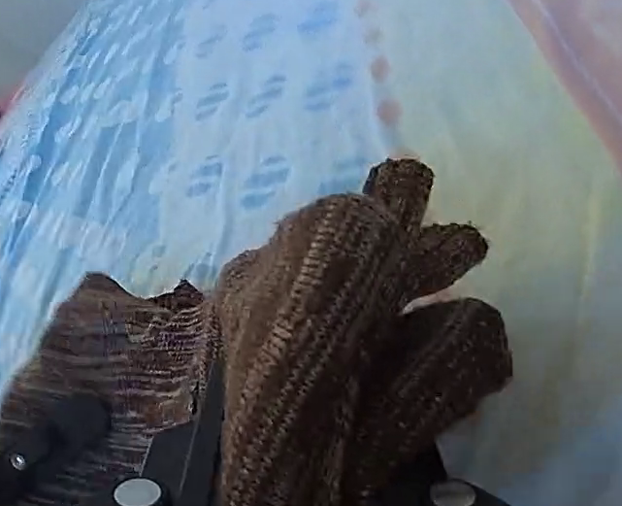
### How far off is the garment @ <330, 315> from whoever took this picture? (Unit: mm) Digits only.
98

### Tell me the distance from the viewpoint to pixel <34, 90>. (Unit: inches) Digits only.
43.5

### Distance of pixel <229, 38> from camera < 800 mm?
yes

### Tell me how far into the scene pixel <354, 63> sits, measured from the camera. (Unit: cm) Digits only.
27.2

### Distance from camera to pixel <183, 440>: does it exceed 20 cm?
no

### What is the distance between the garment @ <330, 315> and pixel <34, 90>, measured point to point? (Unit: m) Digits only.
1.208

